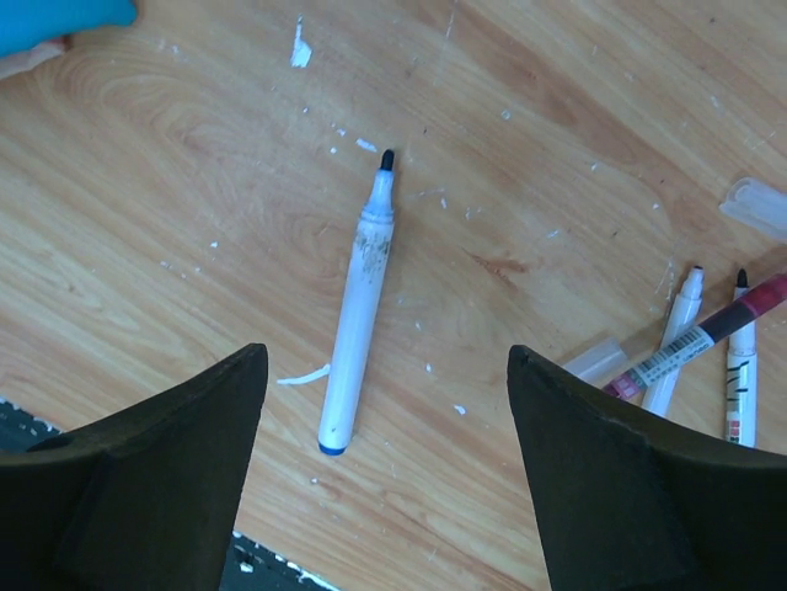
sideways move to the white pen at (686, 304):
126 millimetres right
lateral correction for the teal cloth at (28, 21):
Left
